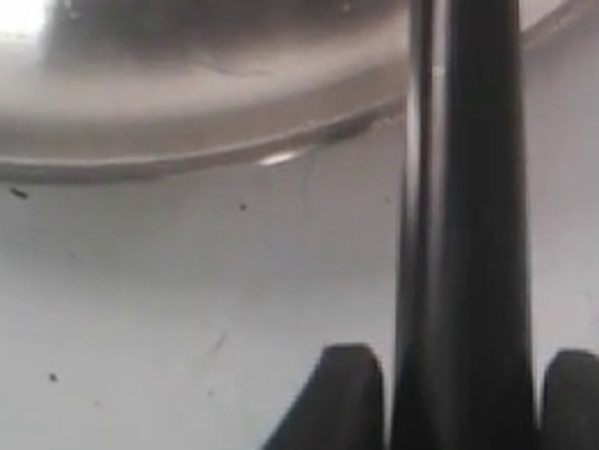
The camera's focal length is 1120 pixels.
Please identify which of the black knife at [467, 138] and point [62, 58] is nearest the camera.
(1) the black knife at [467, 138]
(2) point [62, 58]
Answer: (1) the black knife at [467, 138]
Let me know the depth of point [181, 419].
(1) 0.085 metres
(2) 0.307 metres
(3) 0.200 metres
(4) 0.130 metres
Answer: (3) 0.200 metres
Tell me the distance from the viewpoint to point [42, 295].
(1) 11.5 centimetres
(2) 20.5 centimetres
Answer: (2) 20.5 centimetres
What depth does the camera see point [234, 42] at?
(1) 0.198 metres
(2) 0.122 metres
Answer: (1) 0.198 metres
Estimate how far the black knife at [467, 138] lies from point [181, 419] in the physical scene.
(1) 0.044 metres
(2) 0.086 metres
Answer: (2) 0.086 metres
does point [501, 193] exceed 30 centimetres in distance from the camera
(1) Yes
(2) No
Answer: (2) No
